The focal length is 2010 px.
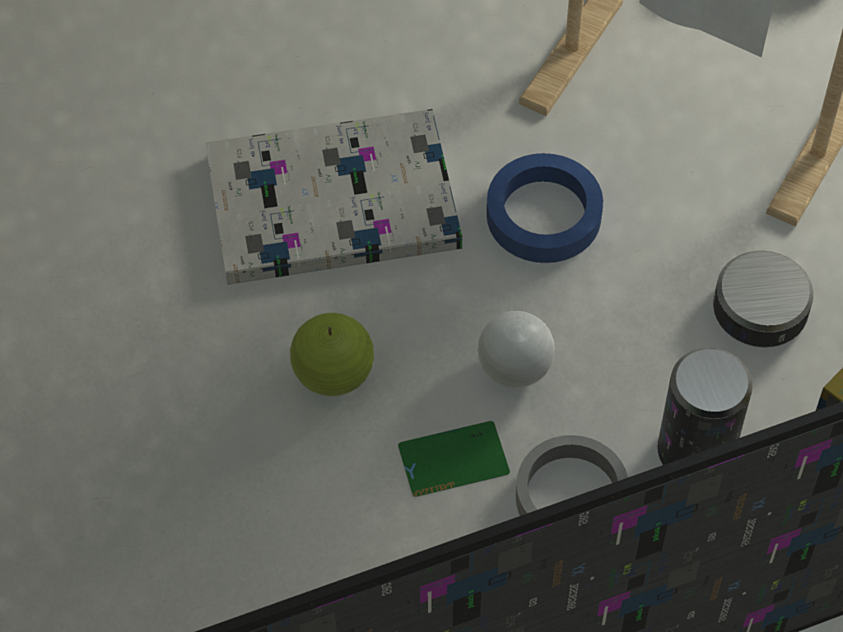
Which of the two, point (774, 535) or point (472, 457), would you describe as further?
point (472, 457)

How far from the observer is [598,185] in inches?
72.53

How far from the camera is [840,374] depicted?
62.43 inches

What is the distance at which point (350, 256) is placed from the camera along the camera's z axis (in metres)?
1.813

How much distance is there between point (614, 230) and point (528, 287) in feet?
0.336

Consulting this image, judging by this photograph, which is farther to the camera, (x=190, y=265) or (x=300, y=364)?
(x=190, y=265)

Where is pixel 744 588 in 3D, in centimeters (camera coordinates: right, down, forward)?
(22.9, 19.3, 142.6)

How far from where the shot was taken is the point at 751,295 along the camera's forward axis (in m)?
1.765

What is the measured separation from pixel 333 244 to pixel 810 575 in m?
0.568

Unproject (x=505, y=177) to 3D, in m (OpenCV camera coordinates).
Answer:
(0.078, -0.127, 1.848)

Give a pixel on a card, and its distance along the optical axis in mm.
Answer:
(454, 458), 1720 mm

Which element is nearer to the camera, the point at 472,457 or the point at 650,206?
the point at 472,457

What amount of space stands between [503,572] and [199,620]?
1.559 feet

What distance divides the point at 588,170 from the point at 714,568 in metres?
0.572

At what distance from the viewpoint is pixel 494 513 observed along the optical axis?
169.4cm

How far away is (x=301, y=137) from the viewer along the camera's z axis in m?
1.879

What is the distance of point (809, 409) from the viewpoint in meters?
1.744

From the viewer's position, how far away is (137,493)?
1706 millimetres
